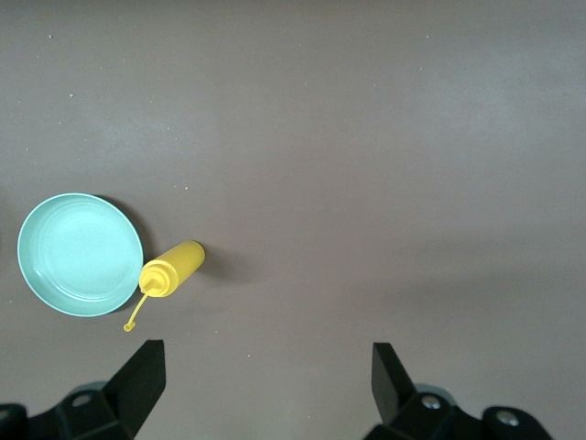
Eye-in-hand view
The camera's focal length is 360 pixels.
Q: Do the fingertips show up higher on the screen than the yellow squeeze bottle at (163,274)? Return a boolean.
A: False.
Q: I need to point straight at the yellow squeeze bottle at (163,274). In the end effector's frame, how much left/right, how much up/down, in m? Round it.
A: Move the gripper 0.14 m to the left and 0.03 m down.
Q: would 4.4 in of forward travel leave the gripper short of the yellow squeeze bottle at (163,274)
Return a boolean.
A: true
